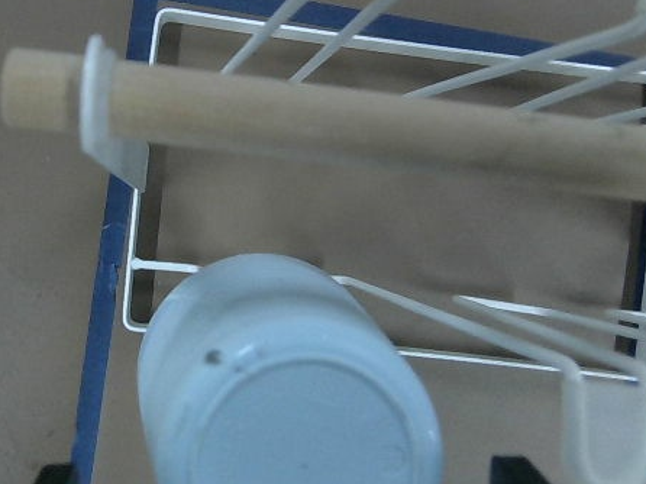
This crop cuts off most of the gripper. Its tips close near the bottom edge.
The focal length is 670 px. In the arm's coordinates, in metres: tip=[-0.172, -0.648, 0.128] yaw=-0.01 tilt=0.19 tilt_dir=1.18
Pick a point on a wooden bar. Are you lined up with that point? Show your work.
Wooden bar: at (372, 125)
Spot straight below the gripper: (279, 474)
Error right in the image ≈ 0.010 m
Error up in the image ≈ 0.072 m
Image right, in the arm's axes = (cos(yaw), sin(yaw)) = (cos(-0.01), sin(-0.01)) = (1.000, -0.010)
Image up, in the arm's axes = (-sin(yaw), cos(yaw)) = (0.010, 1.000)
Move = error right × image right + error up × image up = 0.010 × (1.000, -0.010) + 0.072 × (0.010, 1.000) = (0.011, 0.072) m
New position = tip + move = (-0.172, -0.648) + (0.011, 0.072) = (-0.161, -0.576) m
Length of the move = √(0.011² + 0.072²) = 0.073 m
Lined up (within 0.02 m)? 0.073 ≥ 0.02, so no
